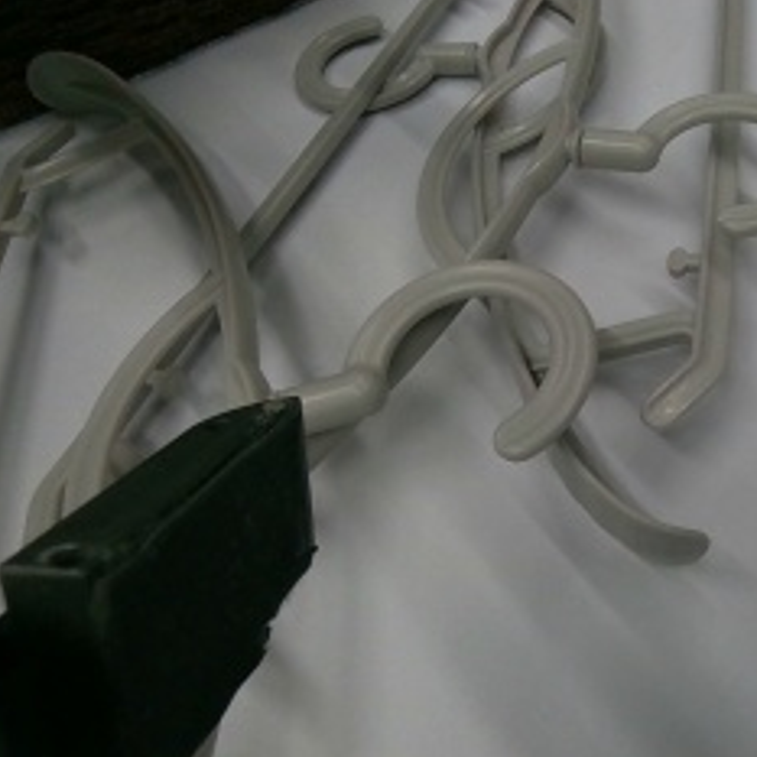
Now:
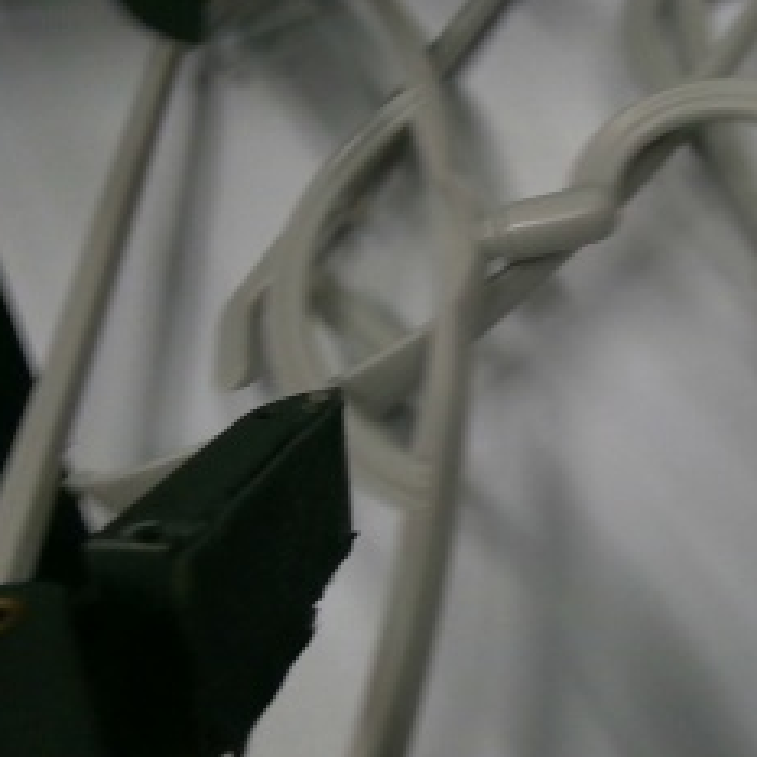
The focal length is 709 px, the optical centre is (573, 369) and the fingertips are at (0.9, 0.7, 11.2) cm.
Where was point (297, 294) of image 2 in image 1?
[98, 474]
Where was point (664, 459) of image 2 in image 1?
[446, 602]
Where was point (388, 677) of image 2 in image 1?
out of view
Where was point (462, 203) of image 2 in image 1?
[250, 387]
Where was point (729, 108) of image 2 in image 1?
[483, 289]
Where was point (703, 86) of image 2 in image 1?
[462, 270]
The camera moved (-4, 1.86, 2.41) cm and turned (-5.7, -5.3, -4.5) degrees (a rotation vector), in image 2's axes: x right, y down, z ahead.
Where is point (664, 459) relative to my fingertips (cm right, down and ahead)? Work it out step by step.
Match in image 1: (446, 602)
Lens distortion: small
Corrected for the turn = (446, 602) rotated by (5.7, 5.3, 4.5) degrees = (501, 516)
Disparity in x = 501 - 664 = -163 px
Pixels from centre = 501 - 573 = -72 px
Depth = (focal length * move right - pixels from centre * move ahead) / disparity = (709 * (-4) - (-72) * 2.41) / (-163) = (-2836 - (-173.52)) / (-163) = -2662.48 / (-163) = 16.3 cm
Right of the camera = (x - centre x) * depth / focal length = (664 - 573) * 16.3 / 709 = 2.1 cm
Down from the camera = (y - centre y) * depth / focal length = (459 - 369) * 16.3 / 709 = 2.1 cm
From the fingertips = (right, down, depth) - fingertips = (2.1, 2.1, 16.3) - (0.9, 0.7, 11.2) = (1.2, 1.4, 5.1) cm
If I closed now, would that point be between the fingertips? no
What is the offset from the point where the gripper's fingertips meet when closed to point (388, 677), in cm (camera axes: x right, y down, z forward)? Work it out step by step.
Match in image 1: out of view, so can't triangulate
Estimated depth: about 13.9 cm
Right of the camera = (x - centre x) * depth / focal length = (388 - 573) * 13.9 / 709 = -3.6 cm
Down from the camera = (y - centre y) * depth / focal length = (677 - 369) * 13.9 / 709 = 6.0 cm
From the fingertips = (right, down, depth) - fingertips = (-3.6, 6.0, 13.9) - (0.9, 0.7, 11.2) = (-4.5, 5.3, 2.7) cm
If I closed now, would that point be between the fingertips? no
